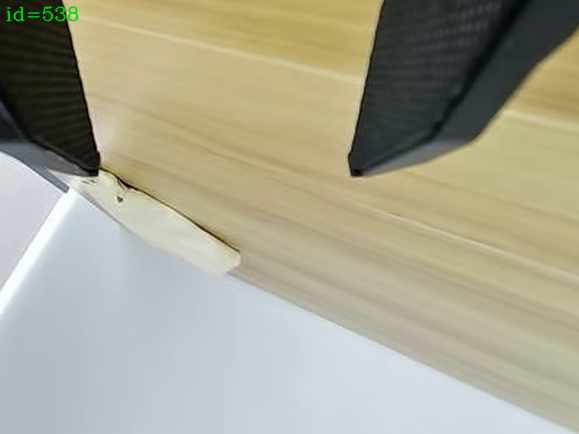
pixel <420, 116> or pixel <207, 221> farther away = pixel <207, 221>
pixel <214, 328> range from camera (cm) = 63.0
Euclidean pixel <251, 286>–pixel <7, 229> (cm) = 42.6
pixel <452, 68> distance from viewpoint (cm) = 6.2
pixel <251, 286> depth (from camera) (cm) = 64.6
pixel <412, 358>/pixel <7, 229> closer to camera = pixel <412, 358>
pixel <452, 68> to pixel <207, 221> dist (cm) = 43.3
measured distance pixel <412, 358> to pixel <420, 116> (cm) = 54.8
